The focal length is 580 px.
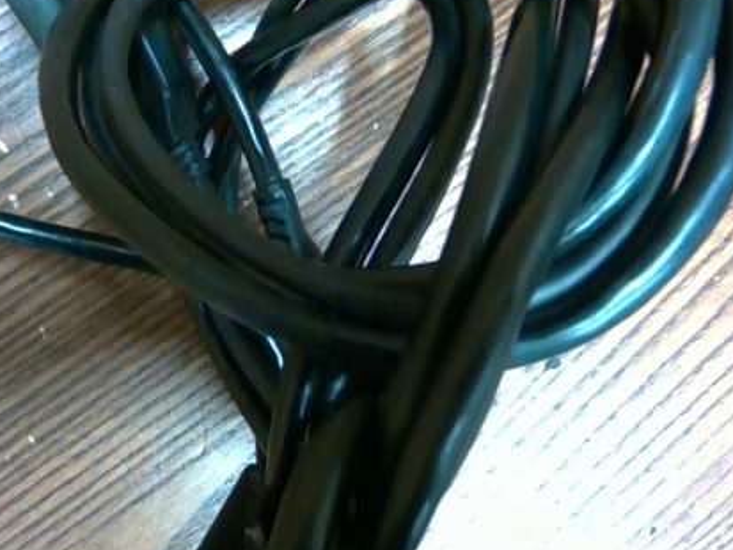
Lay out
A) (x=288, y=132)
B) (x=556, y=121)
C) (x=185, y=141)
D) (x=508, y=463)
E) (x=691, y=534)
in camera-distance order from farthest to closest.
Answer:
(x=691, y=534) → (x=508, y=463) → (x=288, y=132) → (x=185, y=141) → (x=556, y=121)

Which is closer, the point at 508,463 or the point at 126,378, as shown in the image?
the point at 126,378

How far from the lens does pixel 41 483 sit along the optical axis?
0.393ft

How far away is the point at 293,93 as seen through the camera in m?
0.12

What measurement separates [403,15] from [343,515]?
0.10m

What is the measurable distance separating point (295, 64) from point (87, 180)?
0.06 metres

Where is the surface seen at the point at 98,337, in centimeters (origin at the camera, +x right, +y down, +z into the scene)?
(-5.7, 1.3, 11.8)

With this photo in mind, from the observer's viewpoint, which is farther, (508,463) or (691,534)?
(691,534)

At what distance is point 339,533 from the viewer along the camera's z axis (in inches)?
2.54

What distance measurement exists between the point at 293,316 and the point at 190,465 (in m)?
0.08

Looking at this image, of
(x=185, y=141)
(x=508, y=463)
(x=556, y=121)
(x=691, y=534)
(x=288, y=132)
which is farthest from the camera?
(x=691, y=534)

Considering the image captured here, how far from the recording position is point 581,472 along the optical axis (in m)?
0.16

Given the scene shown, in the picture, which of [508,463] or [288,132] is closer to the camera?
[288,132]

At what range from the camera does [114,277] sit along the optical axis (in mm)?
117

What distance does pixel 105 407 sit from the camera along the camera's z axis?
121 mm

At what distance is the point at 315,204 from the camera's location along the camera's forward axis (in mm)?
127

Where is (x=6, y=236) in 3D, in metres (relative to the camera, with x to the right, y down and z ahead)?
(-0.070, -0.007, 0.106)

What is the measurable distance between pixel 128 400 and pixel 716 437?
0.16m

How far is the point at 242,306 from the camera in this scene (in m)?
0.07

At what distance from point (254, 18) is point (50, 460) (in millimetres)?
104

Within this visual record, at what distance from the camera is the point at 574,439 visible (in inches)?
6.32

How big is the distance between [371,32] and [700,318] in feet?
0.39

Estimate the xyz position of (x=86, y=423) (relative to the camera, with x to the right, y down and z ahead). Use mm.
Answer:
(-62, 33, 120)
